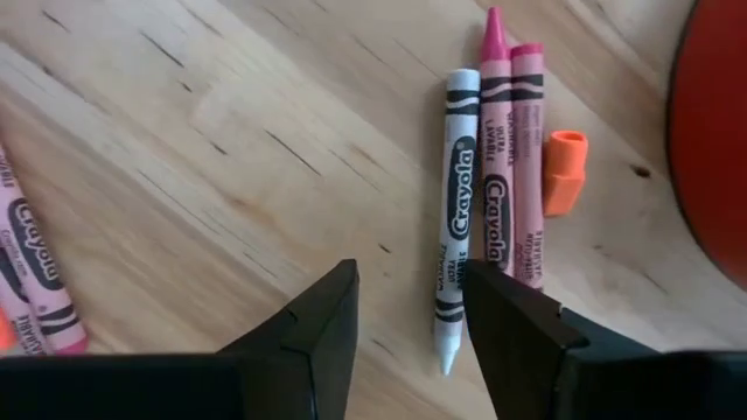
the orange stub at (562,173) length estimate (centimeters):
2.4
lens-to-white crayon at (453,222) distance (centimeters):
10.8
